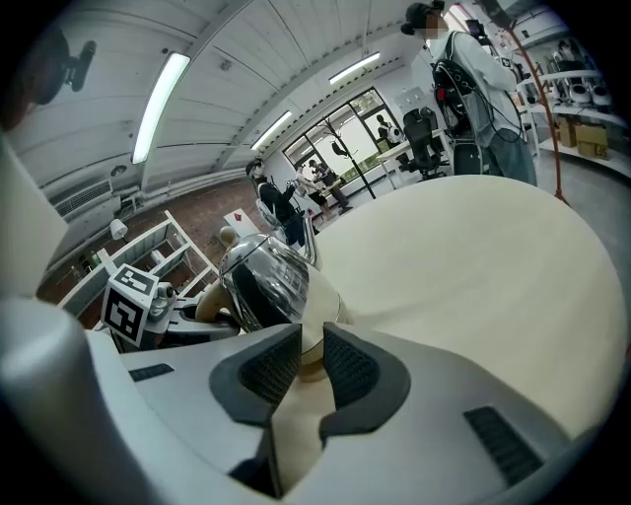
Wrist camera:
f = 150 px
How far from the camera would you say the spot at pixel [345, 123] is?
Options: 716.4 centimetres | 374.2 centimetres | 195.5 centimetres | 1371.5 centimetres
374.2 centimetres
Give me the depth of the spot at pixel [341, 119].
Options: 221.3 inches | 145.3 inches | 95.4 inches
145.3 inches
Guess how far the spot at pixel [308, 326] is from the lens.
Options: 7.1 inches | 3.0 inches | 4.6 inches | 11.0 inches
7.1 inches
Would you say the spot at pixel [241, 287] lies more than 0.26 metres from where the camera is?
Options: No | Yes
No
